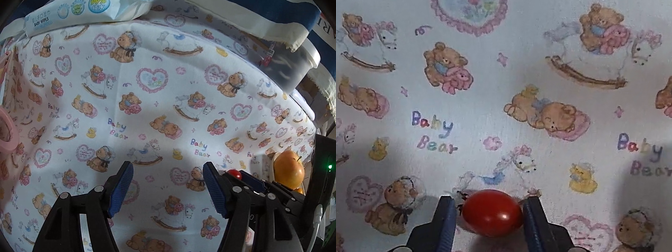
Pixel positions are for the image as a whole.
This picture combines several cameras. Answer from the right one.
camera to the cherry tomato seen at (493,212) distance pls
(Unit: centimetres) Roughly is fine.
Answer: It's roughly 11 cm from the lens.
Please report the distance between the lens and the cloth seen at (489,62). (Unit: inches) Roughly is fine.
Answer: Approximately 5 in.
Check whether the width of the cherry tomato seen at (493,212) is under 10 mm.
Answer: no
